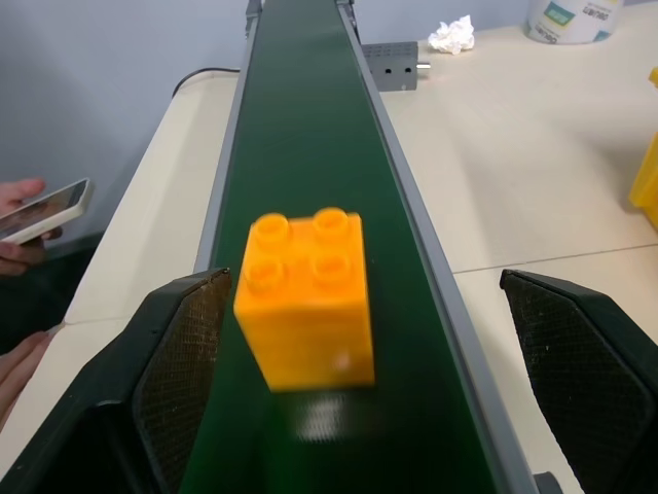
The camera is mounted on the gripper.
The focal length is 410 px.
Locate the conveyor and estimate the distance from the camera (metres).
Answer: [297, 122], 0.217 metres
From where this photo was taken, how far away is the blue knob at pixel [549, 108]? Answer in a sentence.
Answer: I'd need a view that shows the blue knob, and this one doesn't.
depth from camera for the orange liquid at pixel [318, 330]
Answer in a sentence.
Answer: I can't spot any orange liquid.
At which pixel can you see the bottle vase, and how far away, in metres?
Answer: I can't see the bottle vase here.
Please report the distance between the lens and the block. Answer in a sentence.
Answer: The block lies at roughly 0.089 metres from the camera.
